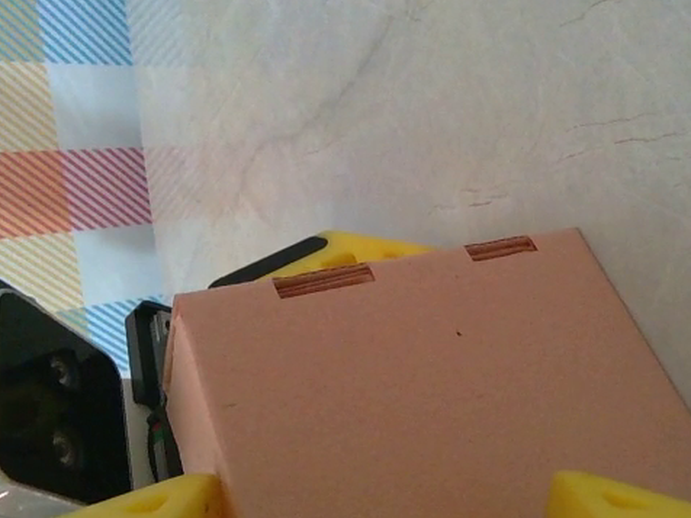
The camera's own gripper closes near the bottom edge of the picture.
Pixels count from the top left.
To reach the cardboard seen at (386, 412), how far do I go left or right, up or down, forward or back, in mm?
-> right: 1mm, then up: 7mm, then forward: 14mm
